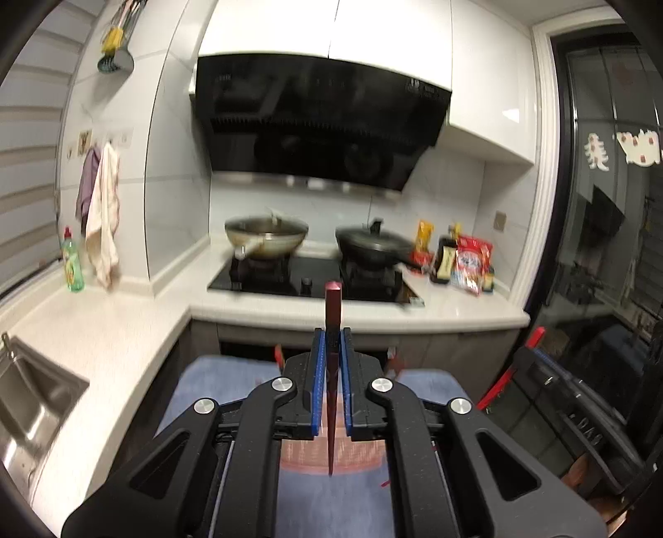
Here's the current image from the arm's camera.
(1) Is it the spot at pixel (483, 197) or the spot at pixel (344, 243) that's closer to the camera? Reply in plain English.
Solution: The nearer one is the spot at pixel (344, 243).
(2) How far is the spot at pixel (495, 197) beyond the spot at pixel (180, 154) as seen from the camera (cm)? Reply in plain English.
Solution: Approximately 42.2 centimetres.
(3) How far is the spot at pixel (394, 185) from me, looking through this camera (cm)? Reply in plain English.
Solution: 110.3 centimetres from the camera.
